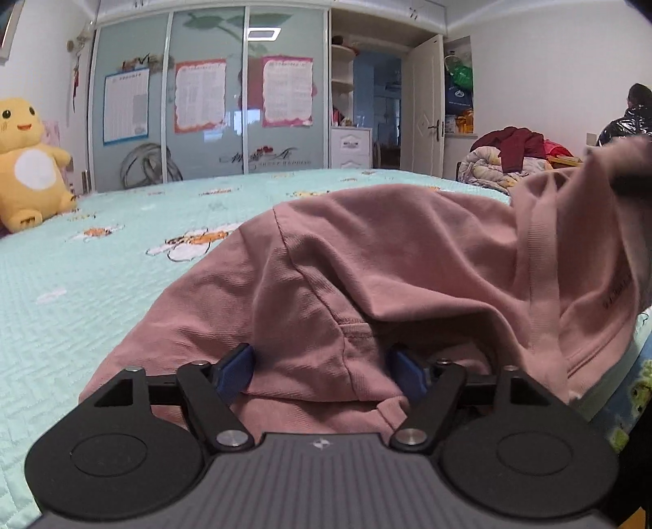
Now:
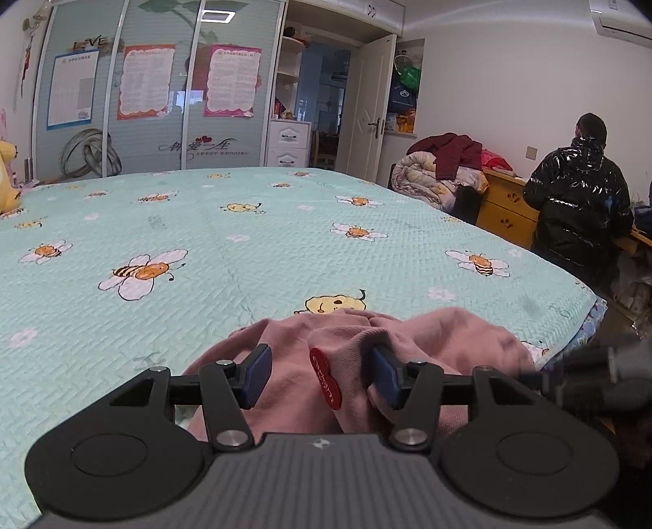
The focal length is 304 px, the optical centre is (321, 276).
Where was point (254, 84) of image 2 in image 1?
[310, 92]
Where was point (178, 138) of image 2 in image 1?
[239, 149]
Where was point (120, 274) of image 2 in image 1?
[173, 242]
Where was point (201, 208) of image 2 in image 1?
[265, 196]
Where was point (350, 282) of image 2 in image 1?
hidden
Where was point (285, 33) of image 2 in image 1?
[334, 42]
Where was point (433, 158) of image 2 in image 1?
[497, 151]
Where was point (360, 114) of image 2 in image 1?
[419, 119]
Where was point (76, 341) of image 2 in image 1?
[108, 294]
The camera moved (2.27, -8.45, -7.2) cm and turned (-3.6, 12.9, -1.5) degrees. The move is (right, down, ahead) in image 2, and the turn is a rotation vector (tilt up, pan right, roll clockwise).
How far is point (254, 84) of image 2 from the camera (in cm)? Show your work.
Same point in image 1: (310, 92)
Lens distortion: too large to triangulate
Depth ≈ 207.2 cm
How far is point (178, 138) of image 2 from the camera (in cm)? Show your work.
Same point in image 1: (239, 149)
Lens distortion: too large to triangulate
Depth ≈ 201.6 cm
